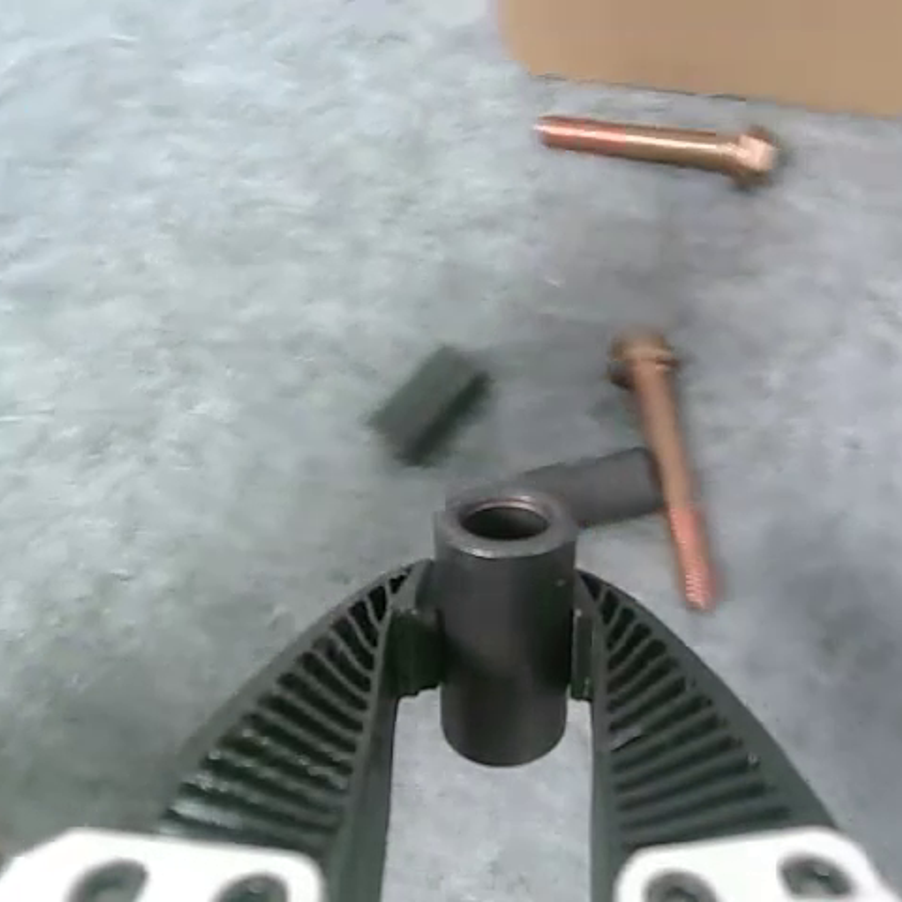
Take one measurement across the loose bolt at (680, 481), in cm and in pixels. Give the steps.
Physical size ≈ 7.4 cm
Endpoints: (637, 333), (715, 600)
Apparent size = √((715 - 637)² + (600 - 333)²) = 278 px
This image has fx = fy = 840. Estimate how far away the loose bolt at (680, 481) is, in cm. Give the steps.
Depth = focal length × physical size / apparent size = 840 × 7.4 / 278 = 22.4 cm
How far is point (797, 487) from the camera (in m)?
0.225
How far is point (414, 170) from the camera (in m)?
0.284
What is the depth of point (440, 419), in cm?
23.7
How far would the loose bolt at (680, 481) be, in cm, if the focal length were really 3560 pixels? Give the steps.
Depth = focal length × physical size / apparent size = 3560 × 7.4 / 278 = 94.8 cm
